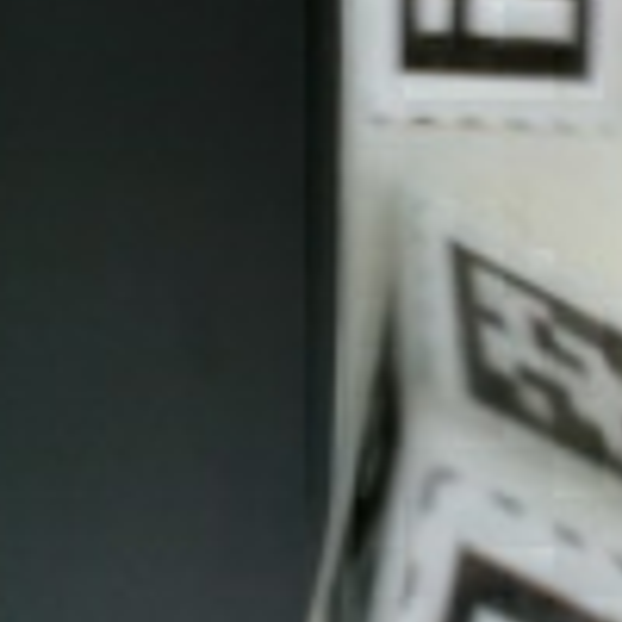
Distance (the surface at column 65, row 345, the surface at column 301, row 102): 0.057 m
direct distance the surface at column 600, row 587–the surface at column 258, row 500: 0.148 m
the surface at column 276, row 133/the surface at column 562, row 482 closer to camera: the surface at column 562, row 482
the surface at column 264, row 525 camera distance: 0.218 m
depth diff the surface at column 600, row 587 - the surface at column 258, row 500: -0.144 m
